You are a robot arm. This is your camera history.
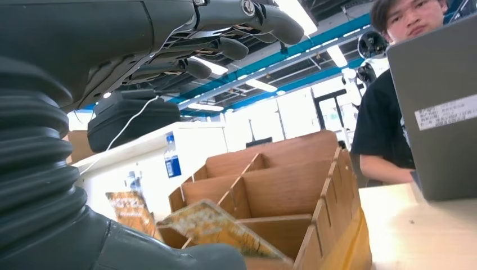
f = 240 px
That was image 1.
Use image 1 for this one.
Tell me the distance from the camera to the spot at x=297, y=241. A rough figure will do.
16 cm.
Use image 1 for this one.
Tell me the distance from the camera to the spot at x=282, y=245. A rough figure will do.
17 cm or so.
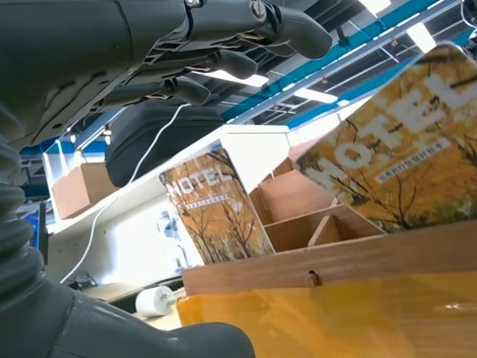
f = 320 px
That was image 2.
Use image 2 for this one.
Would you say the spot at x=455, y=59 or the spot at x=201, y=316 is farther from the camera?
It would be the spot at x=201, y=316.
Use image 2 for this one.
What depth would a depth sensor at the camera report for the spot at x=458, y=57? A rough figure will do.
I'd say 6 cm.
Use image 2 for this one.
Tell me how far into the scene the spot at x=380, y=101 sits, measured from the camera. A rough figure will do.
Its depth is about 8 cm.
